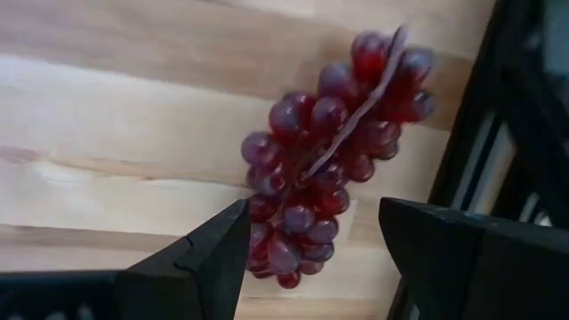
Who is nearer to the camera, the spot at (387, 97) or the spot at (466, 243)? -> spot at (466, 243)
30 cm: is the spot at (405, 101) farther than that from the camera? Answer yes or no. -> No.
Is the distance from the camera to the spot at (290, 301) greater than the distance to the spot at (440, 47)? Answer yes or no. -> Yes.
